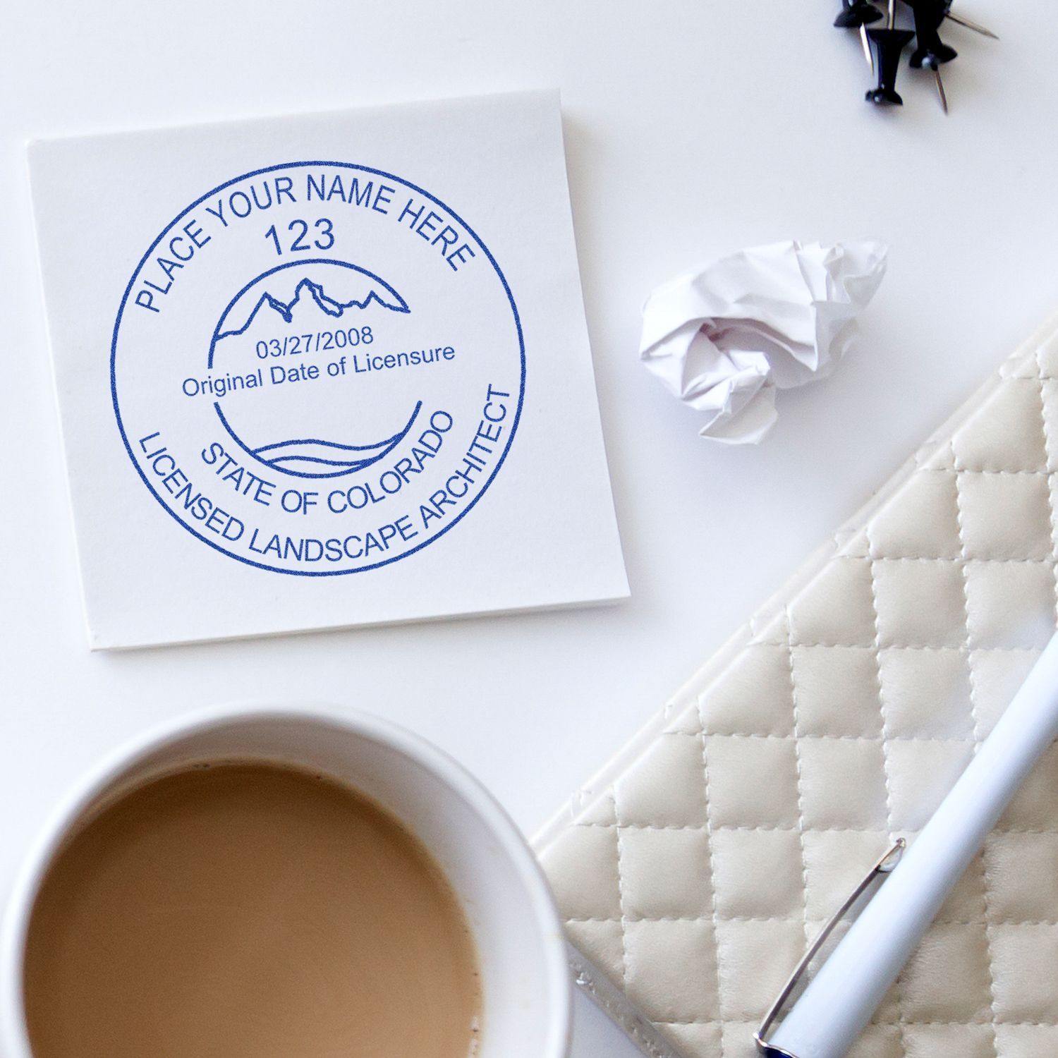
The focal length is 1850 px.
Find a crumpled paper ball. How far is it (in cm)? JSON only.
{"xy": [757, 328], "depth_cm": 30.7}
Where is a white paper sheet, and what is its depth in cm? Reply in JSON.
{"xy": [323, 372], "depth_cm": 30.8}
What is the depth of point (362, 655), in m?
0.305
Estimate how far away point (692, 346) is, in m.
0.306
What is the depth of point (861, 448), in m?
0.317
